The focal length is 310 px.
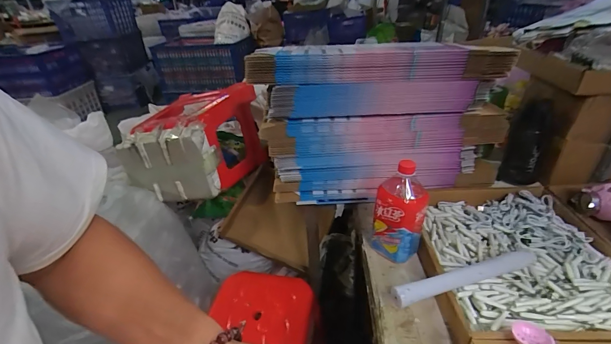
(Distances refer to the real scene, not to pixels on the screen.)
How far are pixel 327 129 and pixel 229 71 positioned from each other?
226.8 centimetres

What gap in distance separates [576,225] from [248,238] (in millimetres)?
969

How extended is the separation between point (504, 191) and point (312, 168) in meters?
0.47

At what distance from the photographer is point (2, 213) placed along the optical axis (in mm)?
194

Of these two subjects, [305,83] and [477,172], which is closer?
[305,83]

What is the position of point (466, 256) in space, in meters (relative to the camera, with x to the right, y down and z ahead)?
(0.316, 0.166, 0.596)

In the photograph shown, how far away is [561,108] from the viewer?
0.72m

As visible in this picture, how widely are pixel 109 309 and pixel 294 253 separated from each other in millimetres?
901

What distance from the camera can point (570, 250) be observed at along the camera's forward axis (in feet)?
2.00

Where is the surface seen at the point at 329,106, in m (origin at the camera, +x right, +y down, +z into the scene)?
(0.057, -0.153, 0.717)

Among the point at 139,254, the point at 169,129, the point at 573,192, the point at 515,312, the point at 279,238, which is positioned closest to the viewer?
the point at 139,254

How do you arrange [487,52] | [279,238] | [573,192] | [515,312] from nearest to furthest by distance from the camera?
1. [515,312]
2. [487,52]
3. [573,192]
4. [279,238]

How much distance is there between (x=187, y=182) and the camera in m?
1.01

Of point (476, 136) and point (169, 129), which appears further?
point (169, 129)

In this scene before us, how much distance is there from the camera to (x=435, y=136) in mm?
752

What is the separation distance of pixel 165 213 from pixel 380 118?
2.404 feet

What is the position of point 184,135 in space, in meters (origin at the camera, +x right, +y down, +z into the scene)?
(-0.375, -0.113, 0.944)

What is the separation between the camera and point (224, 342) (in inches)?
10.46

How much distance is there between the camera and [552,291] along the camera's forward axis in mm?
536

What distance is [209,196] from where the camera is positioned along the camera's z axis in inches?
40.53

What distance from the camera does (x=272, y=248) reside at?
1.16 m

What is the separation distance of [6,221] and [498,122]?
33.82 inches

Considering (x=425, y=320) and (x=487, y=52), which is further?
(x=487, y=52)
